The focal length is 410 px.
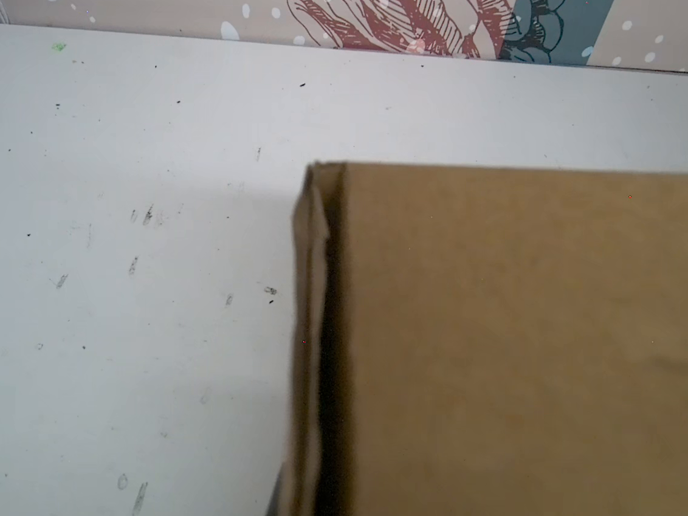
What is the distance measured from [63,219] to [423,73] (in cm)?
31.0

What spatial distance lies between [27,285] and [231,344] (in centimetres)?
12.6

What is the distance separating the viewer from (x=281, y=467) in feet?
0.604

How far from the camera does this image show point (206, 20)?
0.414 metres

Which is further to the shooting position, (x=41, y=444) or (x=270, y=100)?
(x=270, y=100)

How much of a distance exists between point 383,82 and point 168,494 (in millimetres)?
322

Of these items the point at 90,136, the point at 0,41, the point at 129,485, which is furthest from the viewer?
the point at 0,41

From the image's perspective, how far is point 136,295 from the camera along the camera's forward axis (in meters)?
0.225

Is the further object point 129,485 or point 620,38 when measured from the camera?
point 620,38

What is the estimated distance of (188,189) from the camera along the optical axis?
0.273 m

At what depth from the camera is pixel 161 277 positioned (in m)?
0.232

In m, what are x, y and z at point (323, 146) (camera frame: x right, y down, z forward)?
(-0.017, -0.079, 0.308)

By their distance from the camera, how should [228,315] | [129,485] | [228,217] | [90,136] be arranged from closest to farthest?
[129,485], [228,315], [228,217], [90,136]

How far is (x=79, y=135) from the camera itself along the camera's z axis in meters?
0.296

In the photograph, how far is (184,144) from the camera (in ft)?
0.978

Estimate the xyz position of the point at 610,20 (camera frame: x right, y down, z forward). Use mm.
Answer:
(251, -212, 409)

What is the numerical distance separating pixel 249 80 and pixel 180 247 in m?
0.175

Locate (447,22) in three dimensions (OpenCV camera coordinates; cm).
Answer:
(10.1, -21.9, 41.2)

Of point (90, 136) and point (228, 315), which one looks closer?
point (228, 315)

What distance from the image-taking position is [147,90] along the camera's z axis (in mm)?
332

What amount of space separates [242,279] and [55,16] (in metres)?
0.400

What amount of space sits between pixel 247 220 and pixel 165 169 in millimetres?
78

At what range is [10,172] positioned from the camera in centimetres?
26.9
